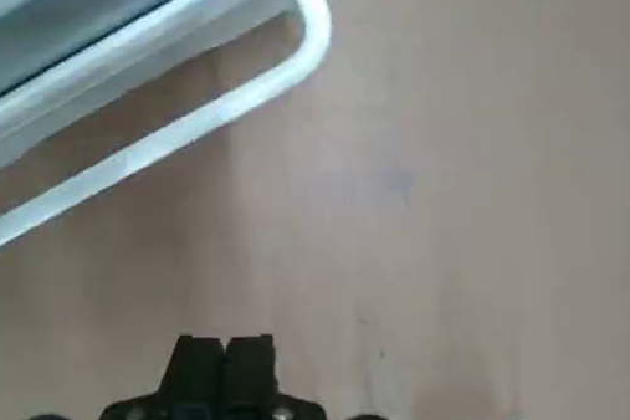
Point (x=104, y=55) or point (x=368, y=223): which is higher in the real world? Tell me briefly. Of point (x=104, y=55) and point (x=368, y=223), point (x=104, y=55) is higher.
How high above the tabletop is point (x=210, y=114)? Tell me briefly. Point (x=210, y=114) is 255 mm above the tabletop.
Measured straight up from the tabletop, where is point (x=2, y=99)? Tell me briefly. Measured up from the tabletop, point (x=2, y=99) is at 264 mm.
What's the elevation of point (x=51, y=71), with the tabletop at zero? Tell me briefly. Point (x=51, y=71) is 265 mm above the tabletop.
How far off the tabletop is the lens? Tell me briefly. The lens's height over the tabletop is 396 mm.
